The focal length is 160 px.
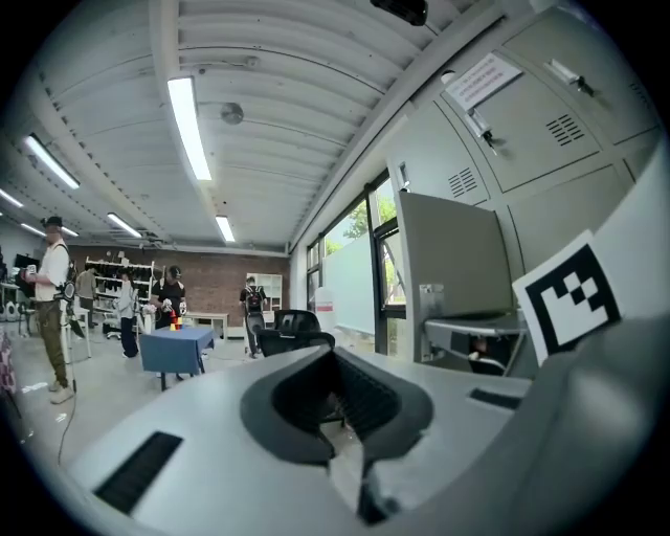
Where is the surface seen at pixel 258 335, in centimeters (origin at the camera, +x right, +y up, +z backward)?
(-48.4, -43.1, -92.4)

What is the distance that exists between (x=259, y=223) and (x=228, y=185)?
4.190 ft

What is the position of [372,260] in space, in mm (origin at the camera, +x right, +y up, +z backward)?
(418, 96, -1654)

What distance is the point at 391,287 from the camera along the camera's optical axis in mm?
1613

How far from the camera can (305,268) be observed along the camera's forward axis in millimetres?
3934

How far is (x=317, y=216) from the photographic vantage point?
266.6cm

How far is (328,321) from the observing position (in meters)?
1.627

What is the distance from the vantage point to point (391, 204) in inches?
62.98

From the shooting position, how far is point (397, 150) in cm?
50.1

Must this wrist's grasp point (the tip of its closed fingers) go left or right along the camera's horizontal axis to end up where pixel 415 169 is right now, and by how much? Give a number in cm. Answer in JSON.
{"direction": "right", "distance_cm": 26.4}

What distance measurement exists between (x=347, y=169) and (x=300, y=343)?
1856 mm

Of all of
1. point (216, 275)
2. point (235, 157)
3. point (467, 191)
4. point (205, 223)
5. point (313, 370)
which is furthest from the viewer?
point (216, 275)

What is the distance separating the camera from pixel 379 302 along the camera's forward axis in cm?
153.6

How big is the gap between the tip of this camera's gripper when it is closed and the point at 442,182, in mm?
483

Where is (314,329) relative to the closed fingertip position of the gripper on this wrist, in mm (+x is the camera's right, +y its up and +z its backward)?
(-120, -316, -818)

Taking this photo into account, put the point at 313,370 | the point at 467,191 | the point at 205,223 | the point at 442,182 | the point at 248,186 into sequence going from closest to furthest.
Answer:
the point at 313,370 → the point at 467,191 → the point at 442,182 → the point at 248,186 → the point at 205,223

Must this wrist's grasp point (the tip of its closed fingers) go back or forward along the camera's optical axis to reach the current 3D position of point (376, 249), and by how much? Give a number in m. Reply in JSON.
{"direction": "forward", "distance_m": 1.518}

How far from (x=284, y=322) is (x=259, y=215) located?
274.4 cm

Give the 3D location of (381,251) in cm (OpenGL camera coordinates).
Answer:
(51.8, 18.5, -163.6)

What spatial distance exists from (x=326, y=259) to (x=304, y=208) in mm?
1053

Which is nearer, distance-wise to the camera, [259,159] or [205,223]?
[259,159]

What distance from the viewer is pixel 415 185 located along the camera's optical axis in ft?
1.452

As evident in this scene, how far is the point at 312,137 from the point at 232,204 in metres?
1.902

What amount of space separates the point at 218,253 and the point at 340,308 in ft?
12.015

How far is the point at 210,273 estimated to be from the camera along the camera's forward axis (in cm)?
364.1

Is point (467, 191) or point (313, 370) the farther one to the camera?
point (467, 191)

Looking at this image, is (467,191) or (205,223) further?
(205,223)
